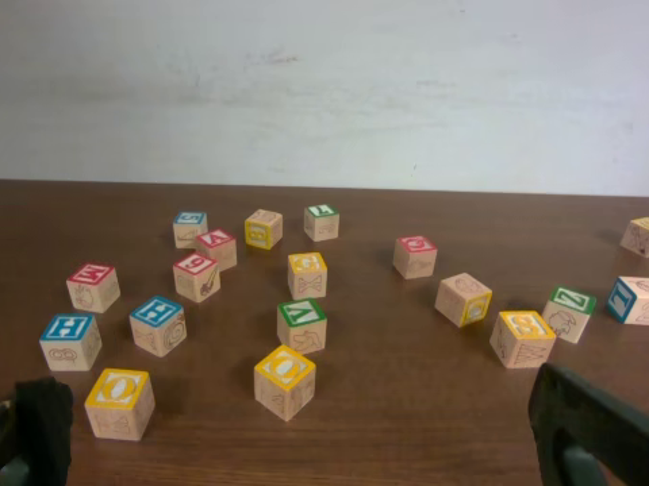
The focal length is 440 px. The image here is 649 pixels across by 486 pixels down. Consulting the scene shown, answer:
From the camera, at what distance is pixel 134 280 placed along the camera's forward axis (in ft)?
1.371

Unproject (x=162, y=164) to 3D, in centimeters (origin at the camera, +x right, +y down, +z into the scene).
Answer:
(-23.5, -11.5, 61.9)

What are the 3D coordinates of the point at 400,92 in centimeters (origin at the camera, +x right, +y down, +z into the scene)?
(9.8, -19.6, 57.9)

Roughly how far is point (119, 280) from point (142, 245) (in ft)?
0.230

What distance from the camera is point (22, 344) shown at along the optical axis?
13.17 inches

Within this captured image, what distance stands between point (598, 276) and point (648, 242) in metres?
0.087

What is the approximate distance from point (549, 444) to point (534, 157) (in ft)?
2.012

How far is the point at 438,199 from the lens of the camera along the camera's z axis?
0.619 metres

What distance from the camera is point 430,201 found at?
0.613m

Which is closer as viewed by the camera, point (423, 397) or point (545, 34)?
point (423, 397)

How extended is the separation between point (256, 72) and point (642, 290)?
0.475 meters

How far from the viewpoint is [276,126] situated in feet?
1.958

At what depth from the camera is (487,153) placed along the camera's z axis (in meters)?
0.623

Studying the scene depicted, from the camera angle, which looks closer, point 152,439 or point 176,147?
point 152,439

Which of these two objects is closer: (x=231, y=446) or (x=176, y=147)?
(x=231, y=446)

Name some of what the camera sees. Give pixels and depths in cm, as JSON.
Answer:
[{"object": "blocks", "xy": [285, 382], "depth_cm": 27.9}]

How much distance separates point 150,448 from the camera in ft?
0.867

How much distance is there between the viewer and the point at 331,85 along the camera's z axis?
0.573 m
